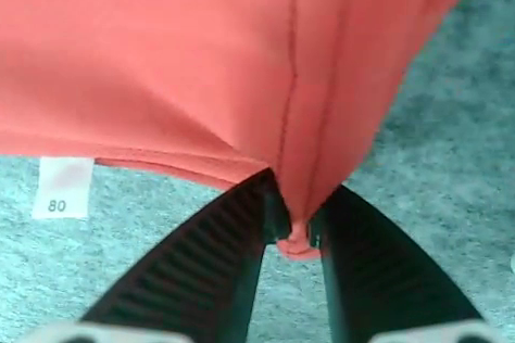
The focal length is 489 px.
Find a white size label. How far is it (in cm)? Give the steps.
Pixel: (62, 187)
Edge pixels: (38, 186), (89, 191)
Size in the image = √((89 − 38)² + (191 − 186)²) = 51 px
Physical size ≈ 1.7 cm
Depth = focal length × physical size / size in the image = 489 × 1.7 / 51 = 16.3 cm
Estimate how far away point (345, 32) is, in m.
0.090
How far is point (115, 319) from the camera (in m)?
0.078
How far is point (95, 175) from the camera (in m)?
0.152
